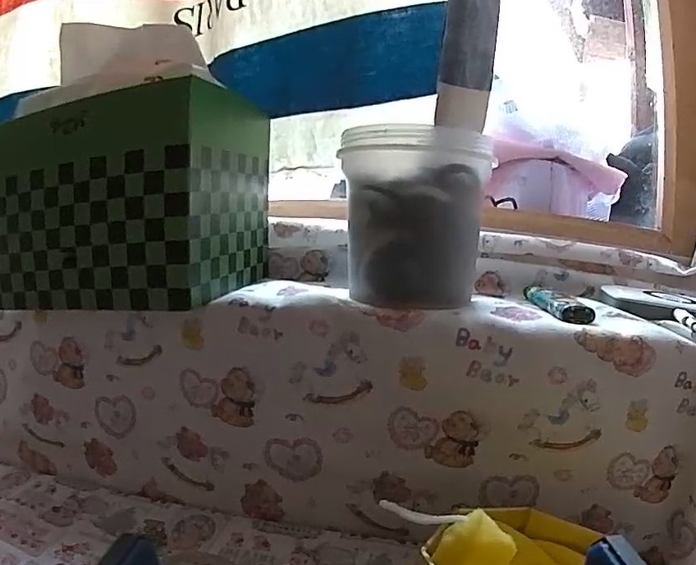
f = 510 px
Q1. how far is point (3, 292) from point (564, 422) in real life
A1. It's about 36.5 cm.

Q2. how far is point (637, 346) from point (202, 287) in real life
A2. It's about 24.2 cm.

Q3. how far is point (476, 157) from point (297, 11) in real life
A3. It's about 16.4 cm.

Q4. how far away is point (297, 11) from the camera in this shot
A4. 31.2 cm.

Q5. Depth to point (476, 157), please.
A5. Estimated at 27.2 cm.

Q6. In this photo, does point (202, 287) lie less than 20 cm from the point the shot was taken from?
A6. No.

